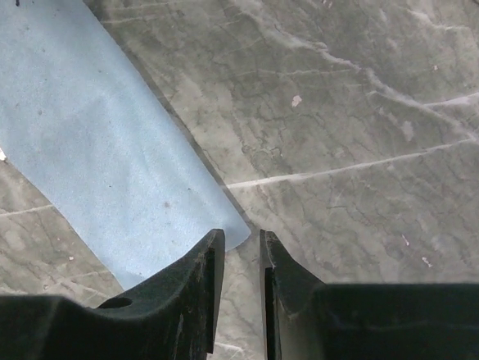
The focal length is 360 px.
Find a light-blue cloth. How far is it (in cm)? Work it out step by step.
Pixel: (40, 70)
Edges: (31, 180), (151, 92)
Apparent size = √((151 - 31)² + (180 - 92)²) = 149 px
Physical size ≈ 6.6 cm
Distance = focal length × physical size / apparent size = 360 × 6.6 / 149 = 15.9 cm
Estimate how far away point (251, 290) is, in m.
0.174
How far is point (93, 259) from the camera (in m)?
0.164
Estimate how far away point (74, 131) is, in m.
0.153
